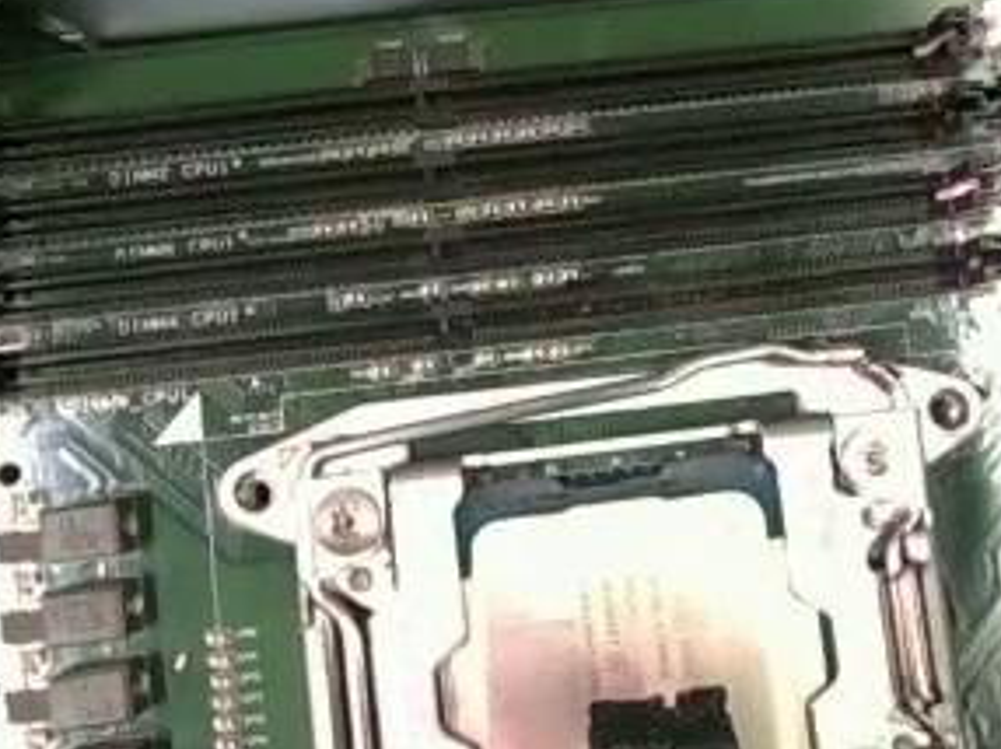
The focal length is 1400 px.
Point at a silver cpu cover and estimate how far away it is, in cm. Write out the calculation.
Location: (516, 551)
Edge pixels: (315, 691), (942, 603)
Apparent size = sqrt((942 - 315)^2 + (691 - 603)^2) = 633 px
Physical size ≈ 8.2 cm
Distance = focal length * physical size / apparent size = 1400 * 8.2 / 633 = 18.1 cm
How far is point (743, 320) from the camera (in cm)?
19.0
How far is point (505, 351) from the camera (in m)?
0.188
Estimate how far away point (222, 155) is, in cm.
18.9
